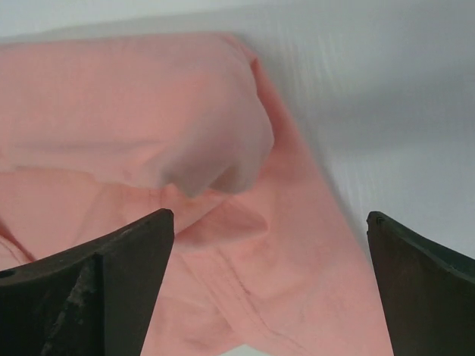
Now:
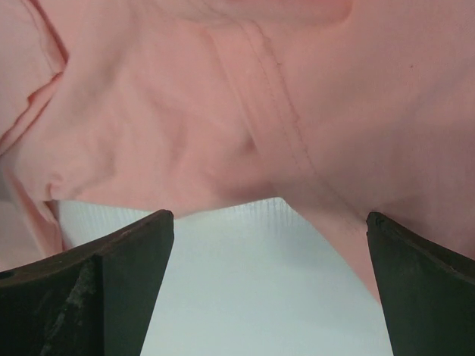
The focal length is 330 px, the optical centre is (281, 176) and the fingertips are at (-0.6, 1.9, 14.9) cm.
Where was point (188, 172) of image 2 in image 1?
[172, 340]
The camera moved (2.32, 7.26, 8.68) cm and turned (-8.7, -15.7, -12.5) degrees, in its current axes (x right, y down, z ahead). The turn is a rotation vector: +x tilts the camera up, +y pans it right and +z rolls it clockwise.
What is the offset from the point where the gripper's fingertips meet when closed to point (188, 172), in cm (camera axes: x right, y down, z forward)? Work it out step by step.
Match in image 1: (172, 340)
Lens distortion: small
With the camera's turn undone = (172, 340) rotated by (8.7, 15.7, 12.5) degrees = (245, 259)
Disparity in y = 259 − 172 = 87 px
Pixels from centre = 259 − 176 = 83 px
Depth = (focal length × move down − pixels from centre × move ahead) ÷ disparity = (330 × 7.26 − 83 × 8.68) ÷ 87 = (2395.8 − 720.44) ÷ 87 = 1675.36 ÷ 87 = 19.3 cm
Right of the camera = (x − centre x) × depth ÷ focal length = (188 − 281) × 19.3 ÷ 330 = -5.4 cm
Down from the camera = (y − centre y) × depth ÷ focal length = (172 − 176) × 19.3 ÷ 330 = -0.2 cm
Offset = (right, down, depth) − fingertips = (-5.4, -0.2, 19.3) − (-0.6, 1.9, 14.9) = (-4.8, -2.1, 4.4) cm
If I closed now, would that point be between the fingertips? no
